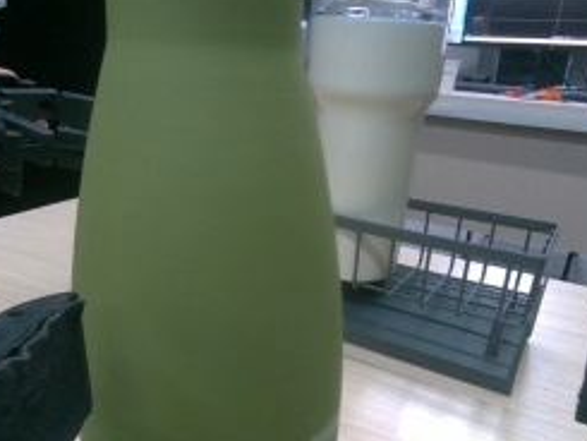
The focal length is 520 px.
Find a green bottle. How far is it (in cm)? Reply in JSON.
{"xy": [204, 267], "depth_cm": 9.3}
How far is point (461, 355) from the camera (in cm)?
38.1
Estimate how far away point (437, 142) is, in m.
1.676
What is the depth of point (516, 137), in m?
1.548
